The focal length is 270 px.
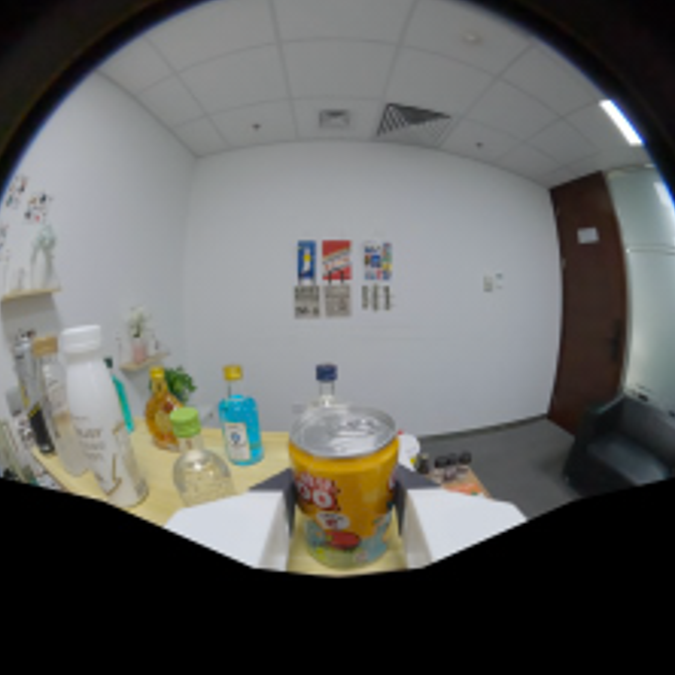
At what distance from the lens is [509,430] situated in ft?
6.844

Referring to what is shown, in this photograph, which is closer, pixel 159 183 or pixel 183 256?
pixel 159 183

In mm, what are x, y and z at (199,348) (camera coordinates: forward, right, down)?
(1917, -1101, 84)

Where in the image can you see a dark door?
(588, 308)

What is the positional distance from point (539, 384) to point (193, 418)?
9.626 ft

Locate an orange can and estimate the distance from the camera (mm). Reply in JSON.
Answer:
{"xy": [342, 484], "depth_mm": 102}

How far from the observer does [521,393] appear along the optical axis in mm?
2087

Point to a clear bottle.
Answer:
(196, 466)

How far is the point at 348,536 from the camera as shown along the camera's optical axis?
108mm

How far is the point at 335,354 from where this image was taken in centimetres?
196.4

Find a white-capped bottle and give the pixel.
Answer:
[92, 415]

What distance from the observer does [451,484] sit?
0.588 meters

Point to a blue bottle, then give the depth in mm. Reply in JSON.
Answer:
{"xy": [238, 424], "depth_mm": 219}

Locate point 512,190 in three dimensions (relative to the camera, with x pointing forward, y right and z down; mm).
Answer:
(1816, 1673, -1420)

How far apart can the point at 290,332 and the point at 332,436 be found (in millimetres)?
1851

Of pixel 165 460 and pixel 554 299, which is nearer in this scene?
pixel 165 460

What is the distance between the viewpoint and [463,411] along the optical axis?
6.810 feet

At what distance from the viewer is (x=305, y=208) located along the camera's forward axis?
5.933ft

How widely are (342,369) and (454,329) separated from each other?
944mm

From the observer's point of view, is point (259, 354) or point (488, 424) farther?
point (488, 424)

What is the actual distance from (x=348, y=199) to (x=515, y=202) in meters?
1.622

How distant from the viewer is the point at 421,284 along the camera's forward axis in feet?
6.280
